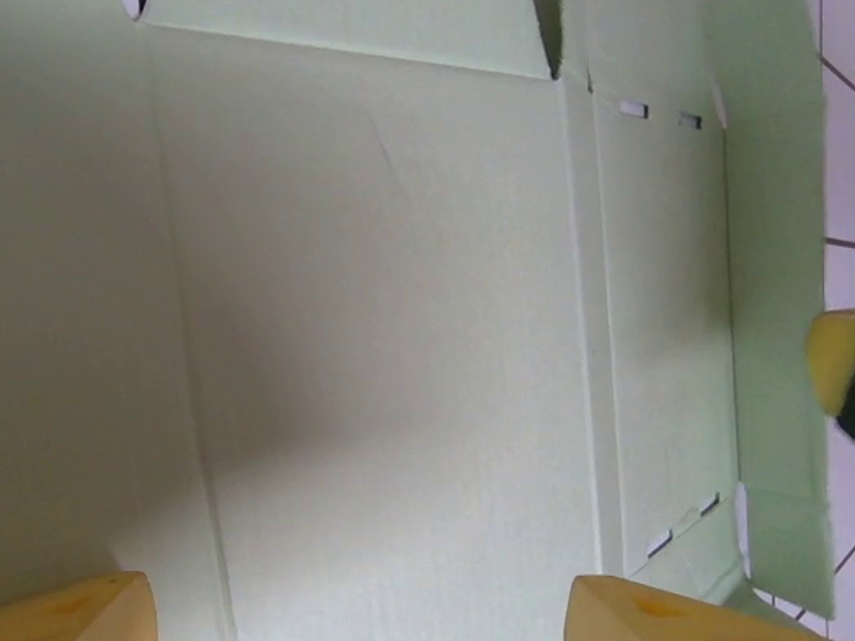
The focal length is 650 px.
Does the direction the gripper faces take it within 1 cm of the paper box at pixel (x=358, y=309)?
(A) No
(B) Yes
A
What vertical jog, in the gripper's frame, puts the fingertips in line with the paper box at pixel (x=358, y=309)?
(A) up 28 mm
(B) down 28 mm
A
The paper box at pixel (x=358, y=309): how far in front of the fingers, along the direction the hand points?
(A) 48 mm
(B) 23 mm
A
